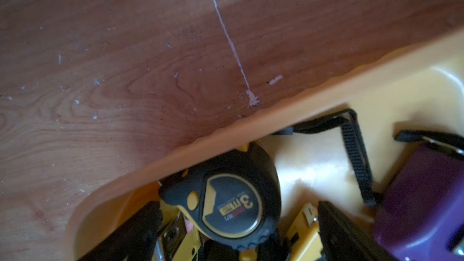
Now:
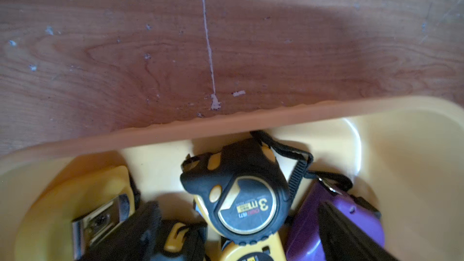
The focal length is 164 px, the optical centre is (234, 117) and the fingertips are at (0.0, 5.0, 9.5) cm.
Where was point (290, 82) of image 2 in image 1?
[336, 45]
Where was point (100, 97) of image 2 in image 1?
[148, 126]
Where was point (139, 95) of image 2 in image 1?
[179, 114]
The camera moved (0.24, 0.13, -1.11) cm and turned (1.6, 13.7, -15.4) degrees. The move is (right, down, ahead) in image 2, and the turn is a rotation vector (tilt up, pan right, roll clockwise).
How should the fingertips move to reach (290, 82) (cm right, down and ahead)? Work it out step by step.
Same point in image 1: (336, 45)
Lens distortion: small, but non-square pixels can throw off triangulation
Depth ≈ 12.8 cm
Right of the camera = (x - centre x) × depth / focal length = (290 - 234) × 12.8 / 164 = 4.4 cm
Down from the camera = (y - centre y) × depth / focal length = (82 - 117) × 12.8 / 164 = -2.7 cm
From the fingertips = (right, down, depth) - fingertips = (4.4, -2.7, 12.8) - (0.0, 5.0, 9.5) = (4.4, -7.7, 3.3) cm
Is that point where the fingertips would close? no
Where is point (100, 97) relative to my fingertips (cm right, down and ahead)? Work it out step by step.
Same point in image 1: (148, 126)
Lens distortion: small, but non-square pixels can throw off triangulation
Depth ≈ 12.2 cm
Right of the camera = (x - centre x) × depth / focal length = (100 - 234) × 12.2 / 164 = -10.0 cm
Down from the camera = (y - centre y) × depth / focal length = (97 - 117) × 12.2 / 164 = -1.5 cm
From the fingertips = (right, down, depth) - fingertips = (-10.0, -1.5, 12.2) - (0.0, 5.0, 9.5) = (-10.0, -6.5, 2.7) cm
Is that point where the fingertips would close? no
